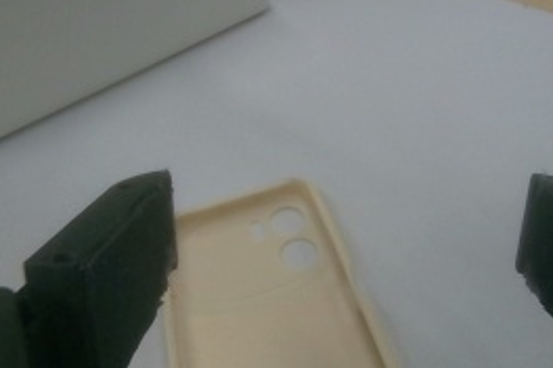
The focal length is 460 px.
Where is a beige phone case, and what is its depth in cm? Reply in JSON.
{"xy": [279, 352], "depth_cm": 18.0}
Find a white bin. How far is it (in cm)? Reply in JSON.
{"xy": [24, 13], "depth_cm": 26.3}
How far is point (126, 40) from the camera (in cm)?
31.1
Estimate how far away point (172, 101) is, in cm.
30.5
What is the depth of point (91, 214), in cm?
7.8
